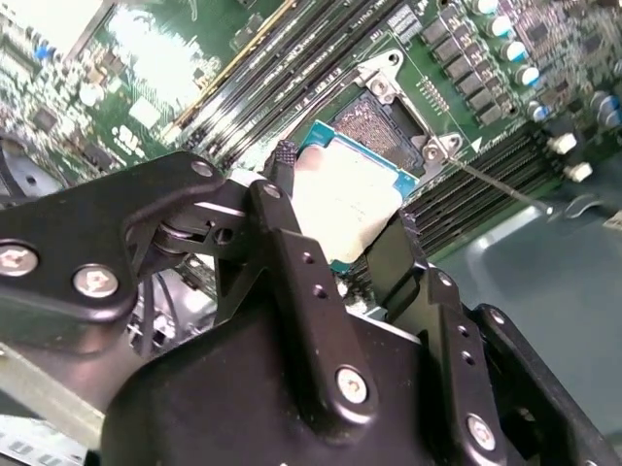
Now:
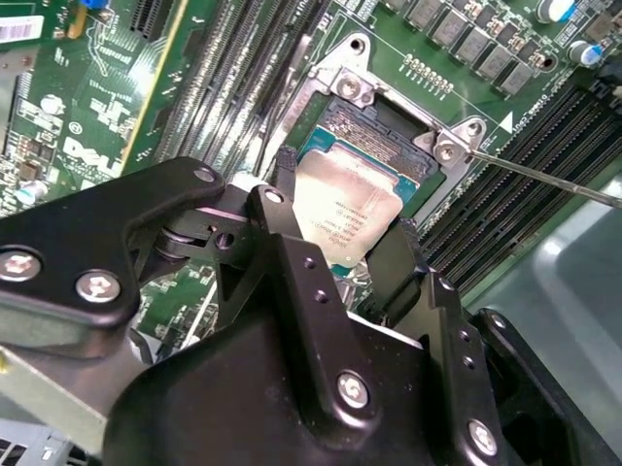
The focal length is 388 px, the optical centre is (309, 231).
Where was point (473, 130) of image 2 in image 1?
[453, 143]
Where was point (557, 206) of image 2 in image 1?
[493, 213]
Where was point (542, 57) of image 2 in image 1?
[510, 106]
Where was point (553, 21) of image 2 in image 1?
[523, 84]
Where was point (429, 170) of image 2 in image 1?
[415, 163]
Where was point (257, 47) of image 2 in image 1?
[322, 37]
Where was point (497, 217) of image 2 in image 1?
[452, 211]
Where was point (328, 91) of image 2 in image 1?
[363, 85]
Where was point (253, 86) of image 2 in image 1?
[309, 64]
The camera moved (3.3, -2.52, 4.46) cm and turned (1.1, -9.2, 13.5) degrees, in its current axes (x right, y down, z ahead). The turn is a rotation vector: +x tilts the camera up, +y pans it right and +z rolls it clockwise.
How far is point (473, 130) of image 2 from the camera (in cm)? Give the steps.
Match in image 1: (453, 143)
Lens distortion: small
With the camera's turn undone = (453, 143) rotated by (-1.1, 9.2, -13.5) degrees = (501, 104)
Parallax in x = 501 − 473 = 28 px
Pixels from centre = 501 − 309 = 192 px
Depth = (focal length × move right − pixels from centre × move ahead) / parallax = (388 × 3.3 − 192 × 4.46) / 28 = (1280.4 − 856.32) / 28 = 424.08 / 28 = 15.1 cm
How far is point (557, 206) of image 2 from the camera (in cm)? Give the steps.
Match in image 1: (493, 213)
Lens distortion: small
With the camera's turn undone = (493, 213) rotated by (-1.1, 9.2, -13.5) degrees = (566, 165)
Parallax in y = 165 − 206 = -41 px
Pixels from centre = 165 − 231 = -66 px
Depth = (focal length × move down − pixels from centre × move ahead) / parallax = (388 × (-2.52) − (-66) × 4.46) / (-41) = (-977.76 − (-294.36)) / (-41) = -683.4 / (-41) = 16.7 cm
